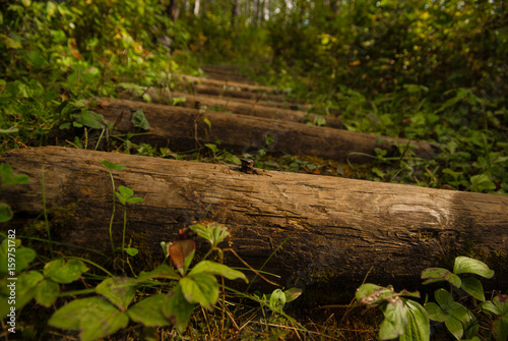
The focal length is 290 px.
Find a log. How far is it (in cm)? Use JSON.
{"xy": [250, 132], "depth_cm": 78.4}
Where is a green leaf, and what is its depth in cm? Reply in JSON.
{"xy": [217, 270], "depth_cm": 35.6}
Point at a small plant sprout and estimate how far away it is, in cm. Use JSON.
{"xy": [110, 169], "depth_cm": 45.2}
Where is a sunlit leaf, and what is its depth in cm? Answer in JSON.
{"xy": [149, 311], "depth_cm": 34.6}
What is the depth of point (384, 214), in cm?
48.3
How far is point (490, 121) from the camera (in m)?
1.008
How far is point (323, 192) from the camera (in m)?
0.506
